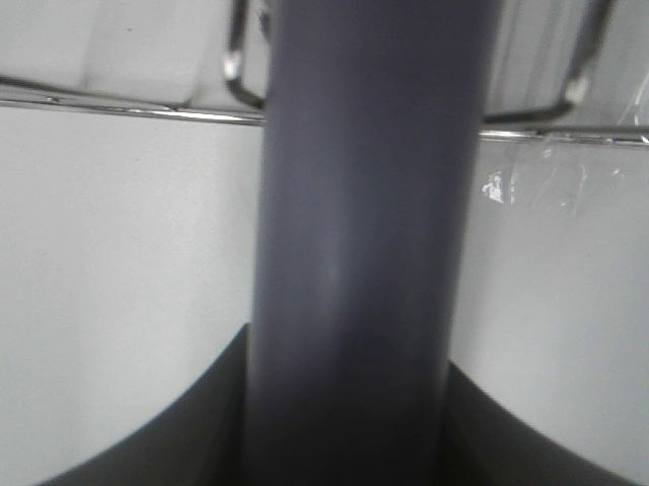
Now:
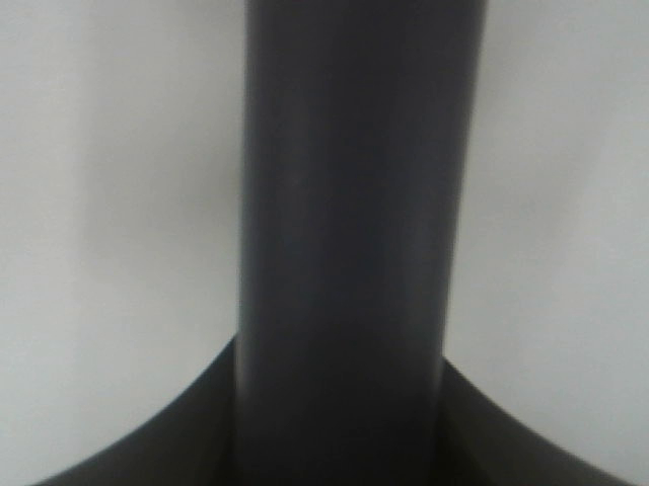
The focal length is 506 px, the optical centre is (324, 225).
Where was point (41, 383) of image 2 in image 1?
out of view
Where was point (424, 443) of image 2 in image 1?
on the gripper
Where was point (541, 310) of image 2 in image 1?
out of view
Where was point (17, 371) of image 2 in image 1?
out of view
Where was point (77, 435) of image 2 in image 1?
out of view
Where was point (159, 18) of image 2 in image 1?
out of view
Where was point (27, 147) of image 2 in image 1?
out of view
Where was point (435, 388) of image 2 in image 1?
on the gripper
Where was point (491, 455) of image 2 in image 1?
on the gripper
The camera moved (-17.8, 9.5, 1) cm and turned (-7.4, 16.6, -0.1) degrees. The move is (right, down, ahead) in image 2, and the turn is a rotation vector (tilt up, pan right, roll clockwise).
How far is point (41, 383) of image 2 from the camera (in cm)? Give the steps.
Match in image 1: out of view, so can't triangulate
Estimated depth ≈ 17.5 cm
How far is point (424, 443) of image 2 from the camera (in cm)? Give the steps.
Match in image 1: it moves with the camera, so can't triangulate
Estimated depth ≈ 8.0 cm
